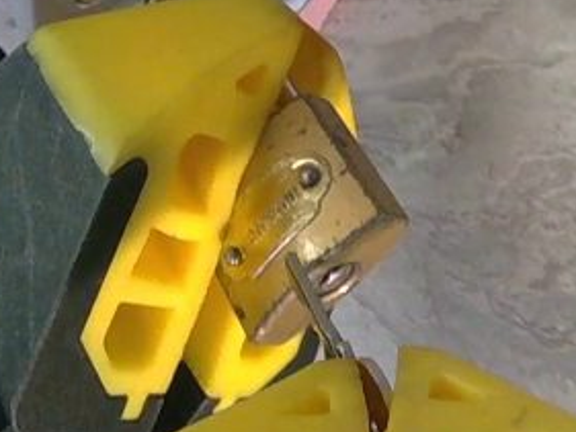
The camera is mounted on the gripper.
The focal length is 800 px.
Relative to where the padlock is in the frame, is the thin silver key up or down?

down

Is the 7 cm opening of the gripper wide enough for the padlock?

yes

